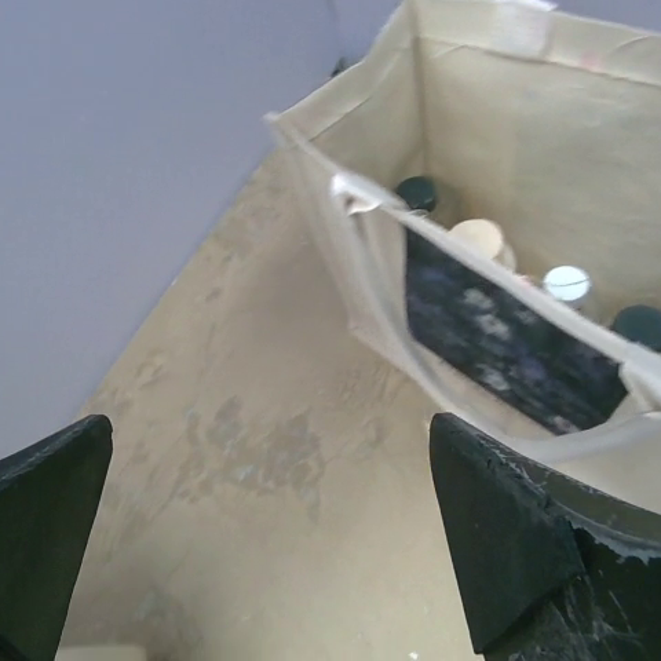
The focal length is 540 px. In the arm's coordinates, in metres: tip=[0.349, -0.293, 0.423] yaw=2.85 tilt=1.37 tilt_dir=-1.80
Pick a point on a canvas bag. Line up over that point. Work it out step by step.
Canvas bag: pixel (577, 131)
Going straight down, the gripper lands at: (417, 580)
Error right in the image ≈ 0.167 m
Error up in the image ≈ 0.256 m
Image right, in the arm's axes = (cos(yaw), sin(yaw)) = (cos(2.85), sin(2.85)) = (-0.958, 0.287)
Image up, in the arm's axes = (-sin(yaw), cos(yaw)) = (-0.287, -0.958)
Move = error right * image right + error up * image up = 0.167 * (-0.958, 0.287) + 0.256 * (-0.287, -0.958) = (-0.233, -0.197) m
Target = tip + move = (0.349, -0.293) + (-0.233, -0.197) = (0.116, -0.490) m
Distance to move = sqrt((-0.233)^2 + (-0.197)^2) = 0.305 m
Lined up to begin with (within 0.02 m)? 0.305 >= 0.02, so no
